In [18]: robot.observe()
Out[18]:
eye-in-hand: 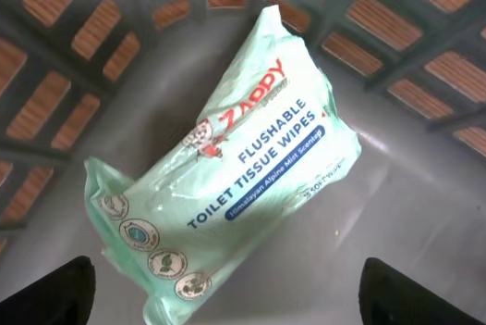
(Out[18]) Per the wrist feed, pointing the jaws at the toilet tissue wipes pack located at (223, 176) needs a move up.
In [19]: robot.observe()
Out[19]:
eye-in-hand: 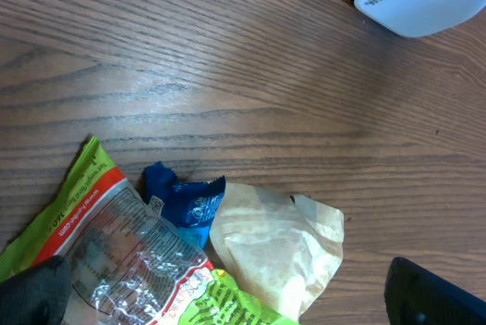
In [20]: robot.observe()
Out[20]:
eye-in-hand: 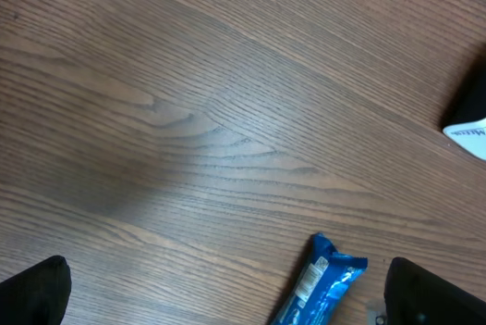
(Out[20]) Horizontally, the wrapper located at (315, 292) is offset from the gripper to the right.
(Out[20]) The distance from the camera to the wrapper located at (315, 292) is 31.6 cm.
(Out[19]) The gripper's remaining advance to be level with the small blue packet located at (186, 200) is 8.4 cm.
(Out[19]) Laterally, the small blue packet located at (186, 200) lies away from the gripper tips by 2.2 cm to the left.
